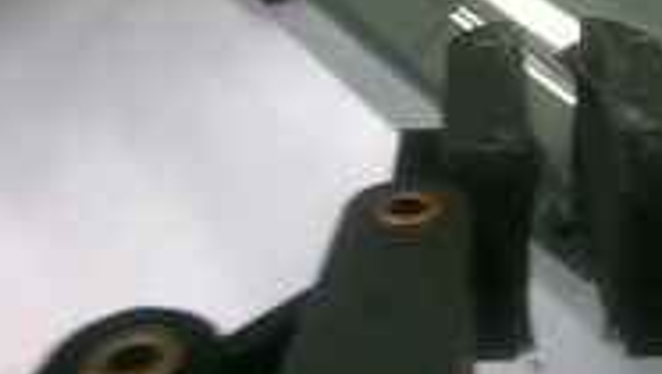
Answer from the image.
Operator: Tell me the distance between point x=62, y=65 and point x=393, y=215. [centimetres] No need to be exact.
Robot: Estimated: 21 centimetres.
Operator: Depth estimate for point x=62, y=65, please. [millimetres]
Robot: The depth is 263 millimetres.
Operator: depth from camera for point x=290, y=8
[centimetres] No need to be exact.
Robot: Looks like 22 centimetres.
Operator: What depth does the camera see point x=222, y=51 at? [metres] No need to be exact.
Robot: I'd estimate 0.23 metres.
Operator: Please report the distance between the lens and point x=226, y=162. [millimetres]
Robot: Roughly 212 millimetres from the viewpoint.
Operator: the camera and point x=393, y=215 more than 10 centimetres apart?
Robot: no
